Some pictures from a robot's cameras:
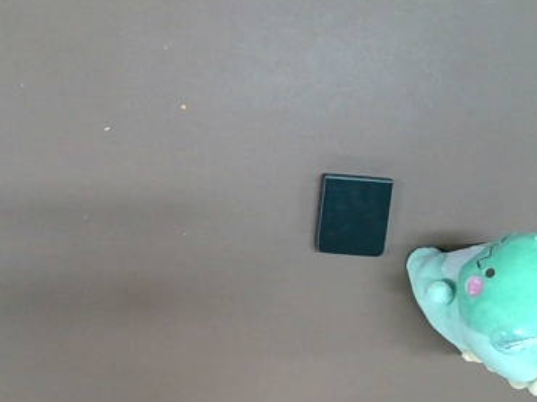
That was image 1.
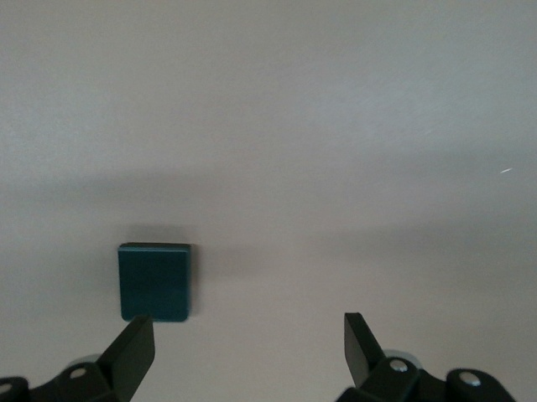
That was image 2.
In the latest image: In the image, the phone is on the left.
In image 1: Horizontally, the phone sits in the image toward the right.
